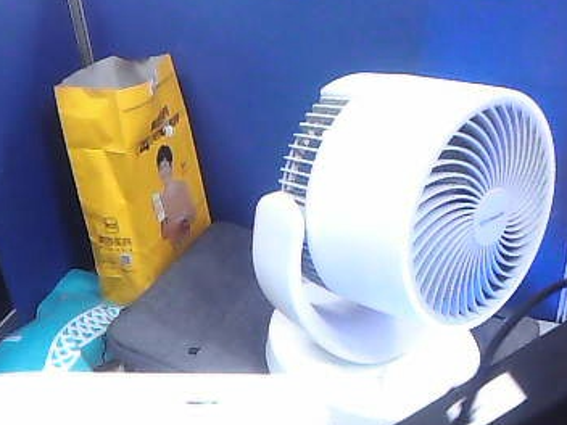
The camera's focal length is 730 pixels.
- estimated 3D distance, the point at [277, 86] to the point at [50, 253]: 0.360 m
- depth at the point at [430, 340]: 0.731 m
- depth at the point at [496, 116]: 0.563 m
- sensor-to-point at [564, 235] distance: 0.836 m
- depth of the point at [277, 86]: 0.865 m
